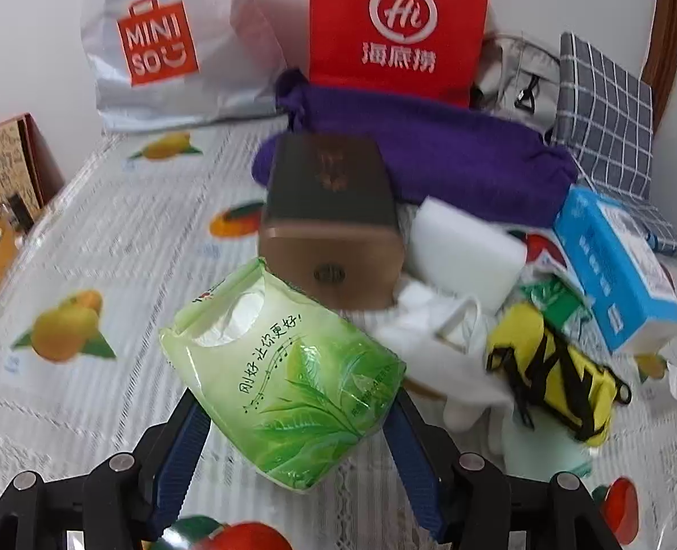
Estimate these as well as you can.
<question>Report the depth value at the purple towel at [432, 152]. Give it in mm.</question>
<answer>386 mm</answer>
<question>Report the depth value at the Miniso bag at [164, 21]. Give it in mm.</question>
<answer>256 mm</answer>
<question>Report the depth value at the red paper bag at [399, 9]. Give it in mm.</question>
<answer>340 mm</answer>
